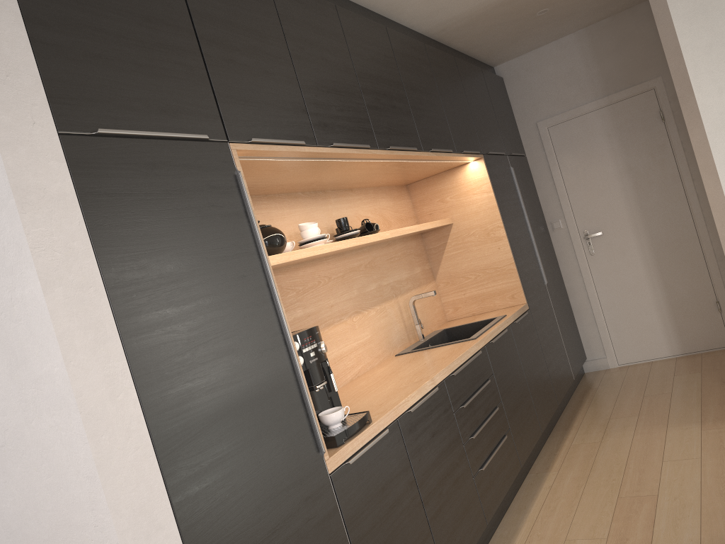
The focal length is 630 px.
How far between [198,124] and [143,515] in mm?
1088

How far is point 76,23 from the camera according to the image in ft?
5.16

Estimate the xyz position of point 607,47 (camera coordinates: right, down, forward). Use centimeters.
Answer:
(191, -174, 488)

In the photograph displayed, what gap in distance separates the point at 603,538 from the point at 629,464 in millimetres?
755

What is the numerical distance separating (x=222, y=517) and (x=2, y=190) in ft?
3.02

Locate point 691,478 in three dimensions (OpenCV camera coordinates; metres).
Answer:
(1.55, 0.97, 2.96)

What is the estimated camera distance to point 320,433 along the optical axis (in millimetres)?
1992

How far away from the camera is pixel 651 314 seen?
16.5ft

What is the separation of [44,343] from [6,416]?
0.25 meters

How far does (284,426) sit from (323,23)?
5.81 feet

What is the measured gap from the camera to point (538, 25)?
4.52 meters

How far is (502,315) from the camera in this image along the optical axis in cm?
396

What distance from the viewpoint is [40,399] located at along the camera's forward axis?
1372 millimetres

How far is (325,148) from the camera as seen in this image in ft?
8.10

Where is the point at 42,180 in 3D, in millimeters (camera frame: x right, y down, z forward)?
(-702, -200, 1379)

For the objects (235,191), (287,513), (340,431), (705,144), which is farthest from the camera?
(705,144)

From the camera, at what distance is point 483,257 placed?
4329mm

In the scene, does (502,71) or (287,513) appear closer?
(287,513)

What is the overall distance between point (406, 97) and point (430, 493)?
6.55 feet

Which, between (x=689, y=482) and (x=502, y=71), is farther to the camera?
(x=502, y=71)

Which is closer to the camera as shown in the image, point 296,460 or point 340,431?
point 296,460

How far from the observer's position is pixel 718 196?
3.32 metres

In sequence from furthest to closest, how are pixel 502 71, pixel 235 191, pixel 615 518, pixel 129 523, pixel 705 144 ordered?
pixel 502 71 > pixel 705 144 > pixel 615 518 > pixel 235 191 > pixel 129 523
